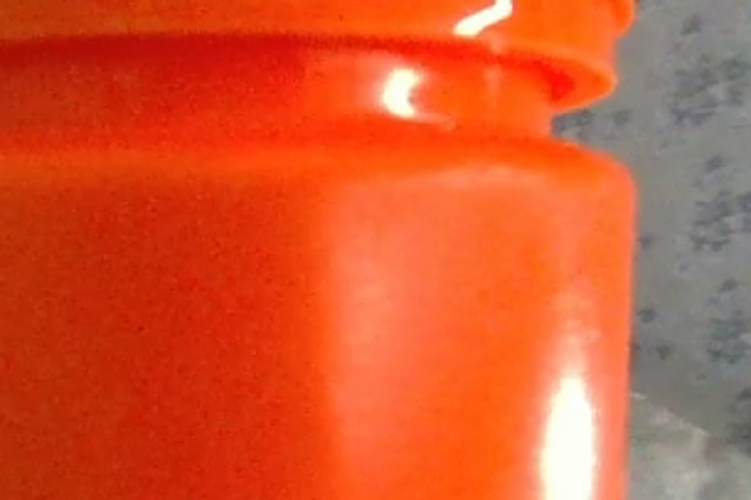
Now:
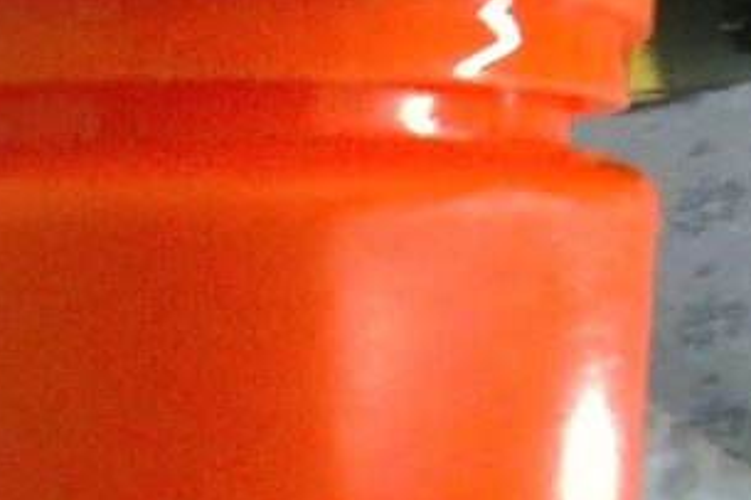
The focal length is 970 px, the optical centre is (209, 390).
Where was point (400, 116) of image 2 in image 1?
moved
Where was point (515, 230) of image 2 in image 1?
moved
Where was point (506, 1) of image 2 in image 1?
moved
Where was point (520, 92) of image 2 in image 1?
moved
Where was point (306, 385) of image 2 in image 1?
moved
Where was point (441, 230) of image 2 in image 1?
moved
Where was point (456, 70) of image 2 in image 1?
moved
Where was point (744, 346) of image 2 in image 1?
out of view
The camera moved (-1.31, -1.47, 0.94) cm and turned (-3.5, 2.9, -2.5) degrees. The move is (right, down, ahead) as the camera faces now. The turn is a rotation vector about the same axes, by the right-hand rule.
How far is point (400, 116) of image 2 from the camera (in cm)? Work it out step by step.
In image 1: it moved, so can't triangulate
Estimated depth ≈ 4.8 cm
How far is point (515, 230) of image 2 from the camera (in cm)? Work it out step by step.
In image 1: it moved, so can't triangulate
Estimated depth ≈ 4.6 cm
